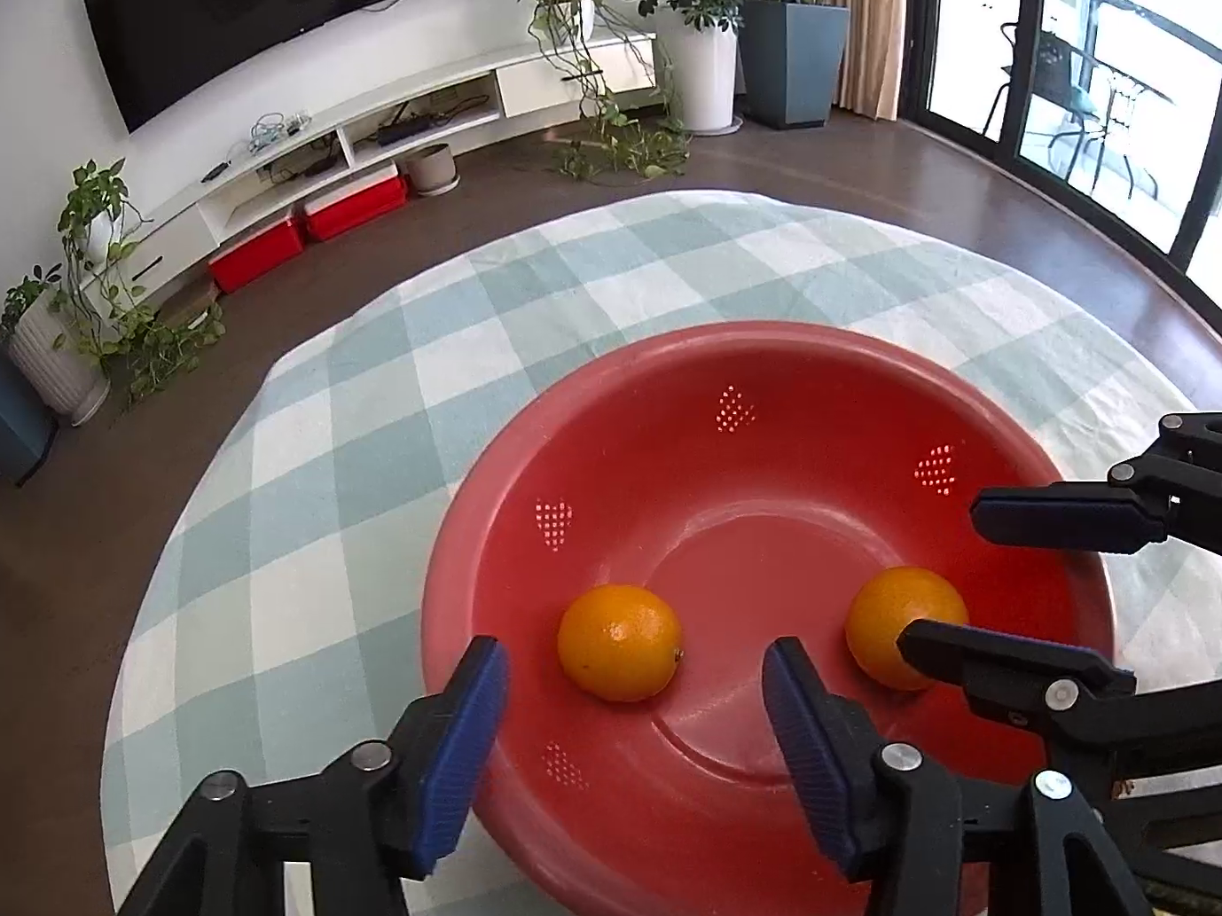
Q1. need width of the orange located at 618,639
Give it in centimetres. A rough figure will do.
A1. It measures about 4 cm.

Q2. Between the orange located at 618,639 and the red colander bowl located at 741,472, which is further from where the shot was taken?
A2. Looks like the red colander bowl.

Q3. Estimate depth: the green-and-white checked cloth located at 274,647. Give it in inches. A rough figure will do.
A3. Maybe 7 in.

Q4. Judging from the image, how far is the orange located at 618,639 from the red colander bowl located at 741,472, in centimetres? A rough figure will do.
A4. About 9 cm apart.

